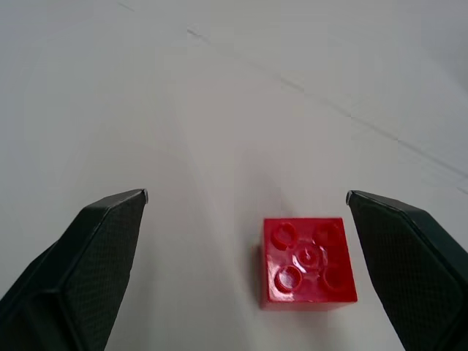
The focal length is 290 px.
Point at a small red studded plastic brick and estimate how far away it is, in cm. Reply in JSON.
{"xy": [308, 263], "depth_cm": 10.8}
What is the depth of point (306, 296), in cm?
10.3
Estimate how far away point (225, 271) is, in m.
0.134
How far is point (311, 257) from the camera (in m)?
0.109
